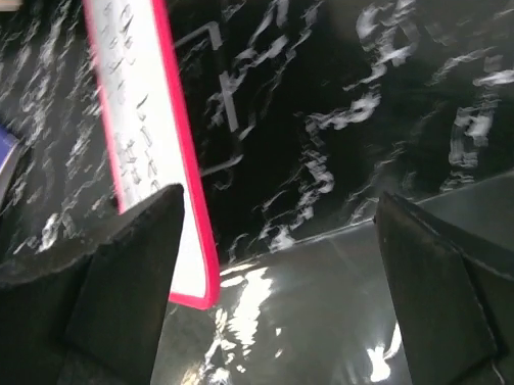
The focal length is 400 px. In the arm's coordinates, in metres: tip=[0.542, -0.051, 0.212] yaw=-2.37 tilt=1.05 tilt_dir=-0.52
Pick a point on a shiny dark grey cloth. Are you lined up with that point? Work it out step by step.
Shiny dark grey cloth: pixel (308, 304)
Spot straight below the gripper: (385, 192)
Gap right in the image ≈ -0.069 m
Gap up in the image ≈ -0.097 m
Image right, in the arm's axes = (cos(yaw), sin(yaw)) = (cos(-2.37), sin(-2.37)) = (-0.717, -0.697)
Image up, in the arm's axes = (-sin(yaw), cos(yaw)) = (0.697, -0.717)
Move = gap right × image right + gap up × image up = -0.069 × (-0.717, -0.697) + (-0.097) × (0.697, -0.717) = (-0.018, 0.118) m
New position = tip + move = (0.542, -0.051) + (-0.018, 0.118) = (0.524, 0.067) m
Length of the move = √((-0.018)² + 0.118²) = 0.119 m
Lined up (within 0.02 m)? 0.119 ≥ 0.02, so no
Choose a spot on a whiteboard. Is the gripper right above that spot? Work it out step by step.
Whiteboard: pixel (145, 121)
Spot straight below the gripper: (385, 192)
Gap right in the image ≈ -0.127 m
Gap up in the image ≈ 0.048 m
Image right, in the arm's axes = (cos(yaw), sin(yaw)) = (cos(-2.37), sin(-2.37)) = (-0.717, -0.697)
Image up, in the arm's axes = (-sin(yaw), cos(yaw)) = (0.697, -0.717)
Move = gap right × image right + gap up × image up = -0.127 × (-0.717, -0.697) + 0.048 × (0.697, -0.717) = (0.125, 0.054) m
New position = tip + move = (0.542, -0.051) + (0.125, 0.054) = (0.667, 0.003) m
Length of the move = √(0.125² + 0.054²) = 0.136 m
Lined up (within 0.02 m)? 0.136 ≥ 0.02, so no
